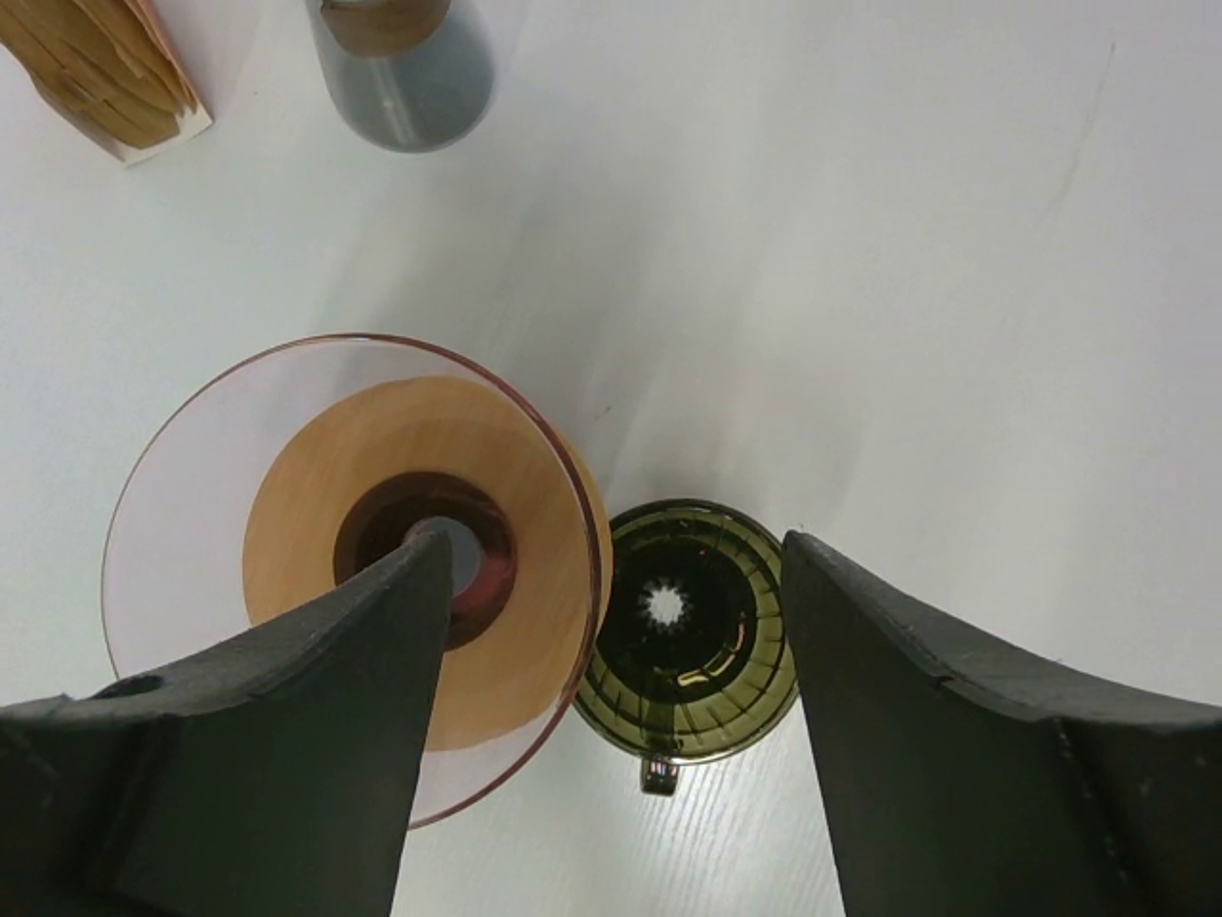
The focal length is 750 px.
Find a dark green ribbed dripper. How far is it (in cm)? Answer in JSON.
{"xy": [684, 623], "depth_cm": 36.4}
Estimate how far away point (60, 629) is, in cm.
37.6
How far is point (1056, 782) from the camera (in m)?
0.056
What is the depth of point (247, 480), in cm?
23.7
